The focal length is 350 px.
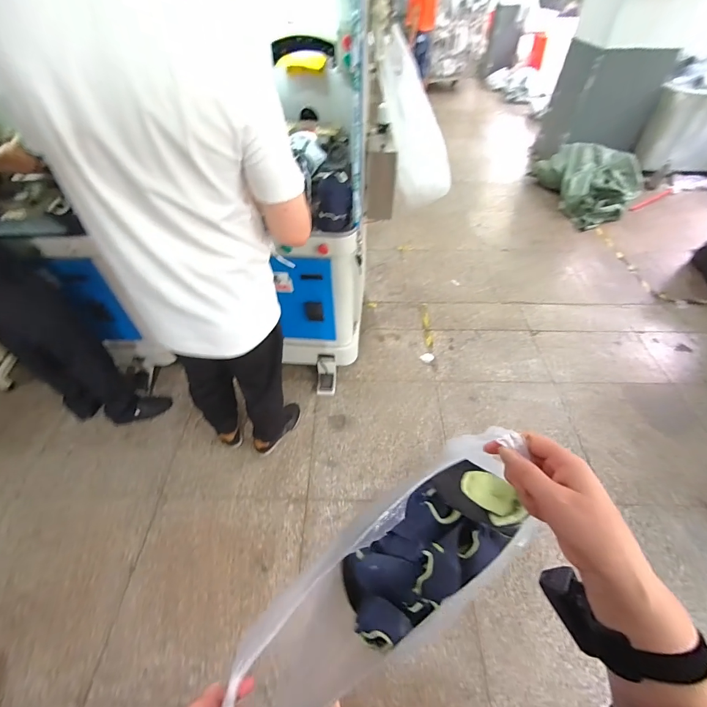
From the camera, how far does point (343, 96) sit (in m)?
1.290

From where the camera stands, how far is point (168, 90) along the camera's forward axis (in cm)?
52.5

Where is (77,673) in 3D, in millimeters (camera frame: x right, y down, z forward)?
(-862, 1000, 1088)

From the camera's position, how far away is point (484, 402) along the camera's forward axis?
1.740 m

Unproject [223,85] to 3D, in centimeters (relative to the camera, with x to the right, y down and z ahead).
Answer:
(-20.5, -42.2, 54.9)

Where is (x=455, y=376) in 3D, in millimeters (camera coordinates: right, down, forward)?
(544, 123, 1862)

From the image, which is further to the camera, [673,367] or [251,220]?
[673,367]

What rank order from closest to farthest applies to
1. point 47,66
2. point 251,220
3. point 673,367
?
point 47,66, point 251,220, point 673,367

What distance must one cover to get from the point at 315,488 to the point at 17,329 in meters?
1.292

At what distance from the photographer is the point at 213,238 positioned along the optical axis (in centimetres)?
70.3

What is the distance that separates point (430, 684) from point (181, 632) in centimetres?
81.4

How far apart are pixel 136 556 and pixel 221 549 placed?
31.7 centimetres

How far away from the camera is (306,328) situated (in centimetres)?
154.2

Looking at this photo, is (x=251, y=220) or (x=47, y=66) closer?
(x=47, y=66)

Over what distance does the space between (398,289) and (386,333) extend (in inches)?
16.32

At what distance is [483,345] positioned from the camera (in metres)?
1.994

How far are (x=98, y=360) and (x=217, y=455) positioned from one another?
62.6 cm

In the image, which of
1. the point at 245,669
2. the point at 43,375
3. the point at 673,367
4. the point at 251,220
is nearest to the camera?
the point at 245,669

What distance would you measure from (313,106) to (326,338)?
930 millimetres

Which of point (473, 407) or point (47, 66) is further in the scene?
point (473, 407)

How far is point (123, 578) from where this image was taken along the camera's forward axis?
126.1 cm

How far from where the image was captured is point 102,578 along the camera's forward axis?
1261 mm

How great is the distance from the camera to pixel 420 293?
2.331 metres
